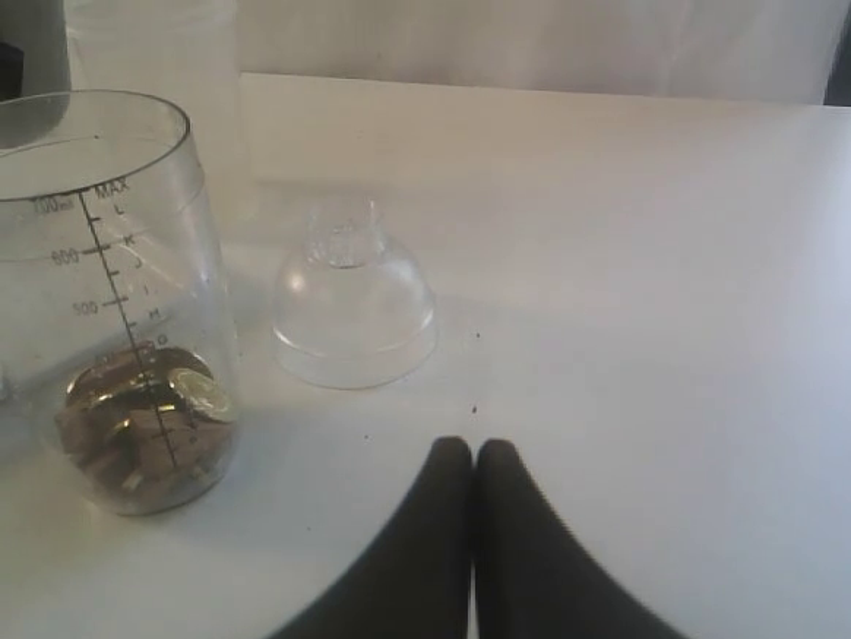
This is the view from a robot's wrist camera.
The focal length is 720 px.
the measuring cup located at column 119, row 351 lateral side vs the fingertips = left
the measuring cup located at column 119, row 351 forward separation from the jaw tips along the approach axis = 0.123 metres
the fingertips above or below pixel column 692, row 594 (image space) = above
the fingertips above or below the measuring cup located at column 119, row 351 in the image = below
